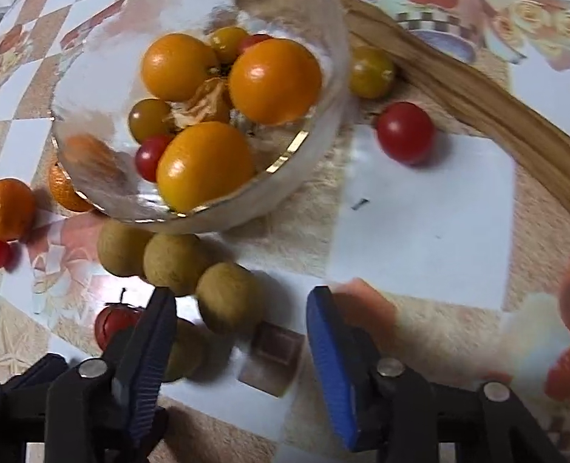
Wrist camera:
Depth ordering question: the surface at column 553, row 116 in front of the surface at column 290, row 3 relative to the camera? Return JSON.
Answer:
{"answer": true}
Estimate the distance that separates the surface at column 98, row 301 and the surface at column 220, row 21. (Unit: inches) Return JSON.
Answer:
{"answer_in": 6.0}
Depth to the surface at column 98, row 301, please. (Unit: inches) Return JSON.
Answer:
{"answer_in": 6.3}
